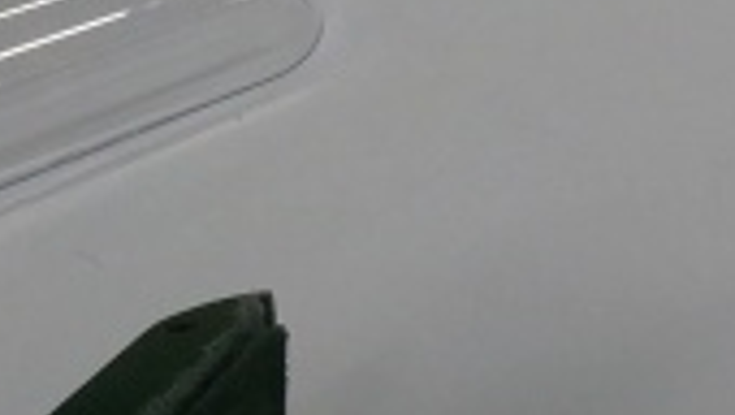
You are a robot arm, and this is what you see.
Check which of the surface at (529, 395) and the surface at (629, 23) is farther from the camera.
surface at (629, 23)

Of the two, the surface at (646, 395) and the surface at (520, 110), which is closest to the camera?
surface at (646, 395)

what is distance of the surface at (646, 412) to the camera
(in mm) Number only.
160

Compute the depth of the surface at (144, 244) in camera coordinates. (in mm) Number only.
197

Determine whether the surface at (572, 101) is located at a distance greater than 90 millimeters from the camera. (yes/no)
Yes

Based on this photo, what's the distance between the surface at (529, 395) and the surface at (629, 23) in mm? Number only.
109

